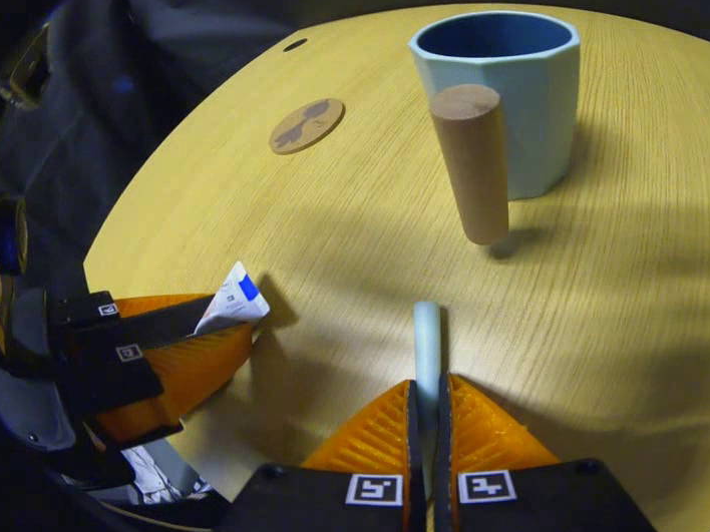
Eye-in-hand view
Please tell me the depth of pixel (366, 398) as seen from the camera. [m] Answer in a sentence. Along the camera's viewing axis, pixel (366, 398) is 0.151 m out.
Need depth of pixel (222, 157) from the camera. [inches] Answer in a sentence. Looking through the camera, pixel (222, 157) is about 13.4 in away.
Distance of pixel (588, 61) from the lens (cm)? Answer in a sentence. Seen from the camera, pixel (588, 61) lies at a depth of 17.6 cm.
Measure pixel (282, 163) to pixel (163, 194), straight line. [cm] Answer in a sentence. Pixel (163, 194) lies at a distance from pixel (282, 163) of about 23.9 cm.
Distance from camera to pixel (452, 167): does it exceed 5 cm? Yes
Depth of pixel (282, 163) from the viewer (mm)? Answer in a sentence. In camera coordinates, pixel (282, 163) has a depth of 271 mm.
